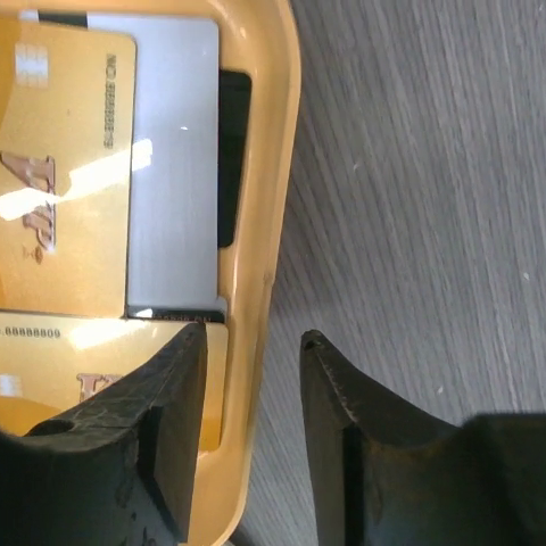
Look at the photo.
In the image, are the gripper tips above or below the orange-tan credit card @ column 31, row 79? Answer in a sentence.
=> The gripper tips appear below the orange-tan credit card @ column 31, row 79 in the image.
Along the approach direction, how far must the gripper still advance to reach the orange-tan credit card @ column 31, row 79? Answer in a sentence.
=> Looking down the gripper's axis, the fingertips are behind the orange-tan credit card @ column 31, row 79 by 4.5 centimetres.
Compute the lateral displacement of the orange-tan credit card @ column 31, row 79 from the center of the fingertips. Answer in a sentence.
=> Measured left/right from the fingertips, the orange-tan credit card @ column 31, row 79 sits 6.0 centimetres to the left.
